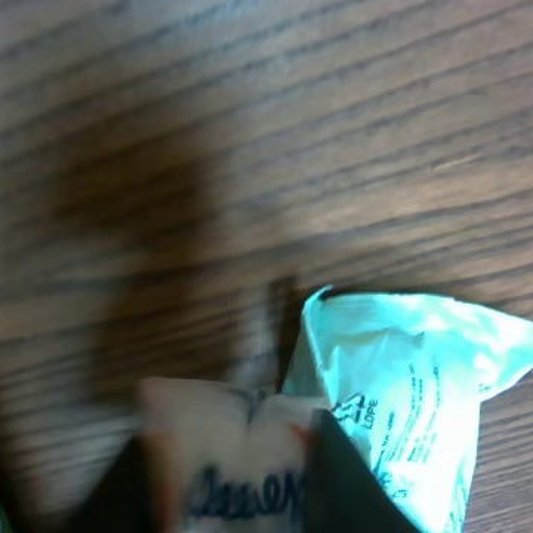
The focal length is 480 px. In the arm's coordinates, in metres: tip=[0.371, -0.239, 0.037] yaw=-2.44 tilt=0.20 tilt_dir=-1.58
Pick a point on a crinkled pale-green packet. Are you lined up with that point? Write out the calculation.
Crinkled pale-green packet: at (406, 356)
Going straight down, the gripper lands at: (205, 340)
Gap right in the picture: about 0.049 m
Gap up in the picture: about 0.004 m
Picture right, in the arm's axes = (cos(yaw), sin(yaw)) = (cos(-2.44), sin(-2.44)) = (-0.764, -0.645)
Picture up, in the arm's axes = (-sin(yaw), cos(yaw)) = (0.645, -0.764)
Move = gap right * picture right + gap up * picture up = 0.049 * (-0.764, -0.645) + 0.004 * (0.645, -0.764) = (-0.035, -0.035) m
New position = tip + move = (0.371, -0.239) + (-0.035, -0.035) = (0.336, -0.274) m
Distance to move = sqrt((-0.035)^2 + (-0.035)^2) = 0.049 m
Lined up (within 0.02 m)? 0.049 >= 0.02, so no
